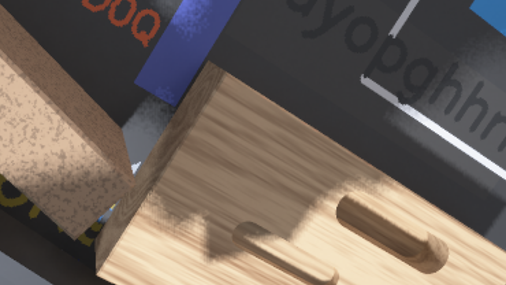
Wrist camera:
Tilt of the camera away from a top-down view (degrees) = 22
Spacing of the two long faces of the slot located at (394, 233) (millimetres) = 10
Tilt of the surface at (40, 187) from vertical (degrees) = 90
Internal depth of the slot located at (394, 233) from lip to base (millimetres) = 10
